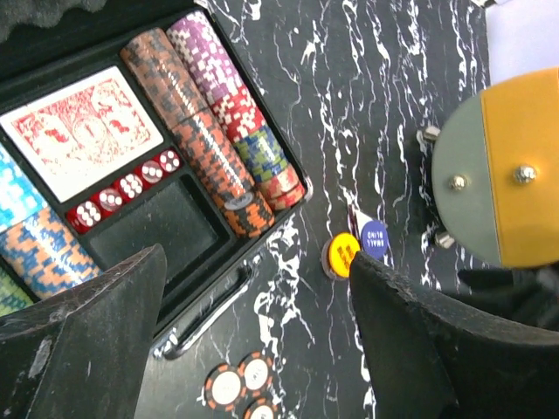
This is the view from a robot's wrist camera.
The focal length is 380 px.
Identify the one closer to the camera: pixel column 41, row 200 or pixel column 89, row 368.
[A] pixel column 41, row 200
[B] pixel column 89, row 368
B
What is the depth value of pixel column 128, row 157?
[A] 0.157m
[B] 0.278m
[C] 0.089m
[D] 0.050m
B
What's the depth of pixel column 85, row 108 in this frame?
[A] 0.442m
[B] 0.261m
B
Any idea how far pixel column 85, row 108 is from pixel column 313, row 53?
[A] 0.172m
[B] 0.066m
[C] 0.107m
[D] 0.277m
D
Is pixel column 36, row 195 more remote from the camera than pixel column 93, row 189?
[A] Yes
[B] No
B
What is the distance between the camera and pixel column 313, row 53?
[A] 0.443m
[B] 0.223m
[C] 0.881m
A
